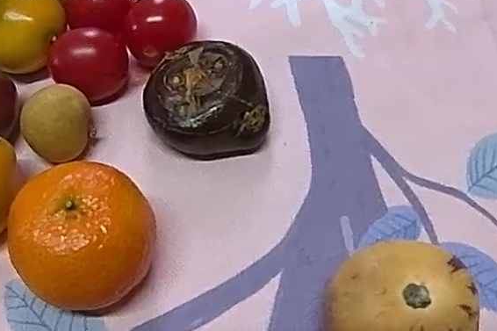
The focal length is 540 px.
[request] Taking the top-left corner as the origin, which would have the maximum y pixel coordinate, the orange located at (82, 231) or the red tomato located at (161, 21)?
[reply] The orange.
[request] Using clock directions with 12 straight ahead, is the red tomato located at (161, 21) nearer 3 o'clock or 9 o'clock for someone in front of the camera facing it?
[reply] 3 o'clock.
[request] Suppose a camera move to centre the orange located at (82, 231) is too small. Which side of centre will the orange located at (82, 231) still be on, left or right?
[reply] Left.
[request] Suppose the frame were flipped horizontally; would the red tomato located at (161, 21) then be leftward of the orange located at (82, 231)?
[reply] Yes.
